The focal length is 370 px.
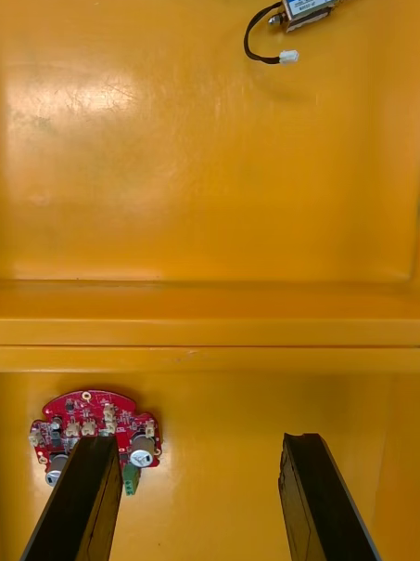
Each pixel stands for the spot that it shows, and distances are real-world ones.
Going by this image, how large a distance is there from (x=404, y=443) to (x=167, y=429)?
17.4 cm

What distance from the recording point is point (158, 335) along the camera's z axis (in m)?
0.19

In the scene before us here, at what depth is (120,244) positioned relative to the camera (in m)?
0.24

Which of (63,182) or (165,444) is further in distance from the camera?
(165,444)

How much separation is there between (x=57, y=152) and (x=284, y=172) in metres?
0.14

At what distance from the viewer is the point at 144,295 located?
225mm

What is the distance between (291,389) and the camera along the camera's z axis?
27.1 centimetres

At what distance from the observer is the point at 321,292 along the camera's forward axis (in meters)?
0.24

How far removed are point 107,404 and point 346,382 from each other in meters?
0.17

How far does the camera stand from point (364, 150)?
237 millimetres

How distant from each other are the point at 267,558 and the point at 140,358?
23.7 cm

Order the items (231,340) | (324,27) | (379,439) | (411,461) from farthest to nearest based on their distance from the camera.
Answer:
(379,439) > (411,461) > (324,27) > (231,340)

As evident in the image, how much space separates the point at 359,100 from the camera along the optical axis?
22.9 centimetres

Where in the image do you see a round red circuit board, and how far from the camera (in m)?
(94,427), 0.253 m

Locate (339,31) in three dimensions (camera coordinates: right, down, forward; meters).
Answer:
(0.080, -0.153, 0.219)

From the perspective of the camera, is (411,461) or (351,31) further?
(411,461)

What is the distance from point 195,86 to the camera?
22.2cm

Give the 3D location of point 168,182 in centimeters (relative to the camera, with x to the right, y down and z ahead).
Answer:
(-2.7, -6.3, 23.4)
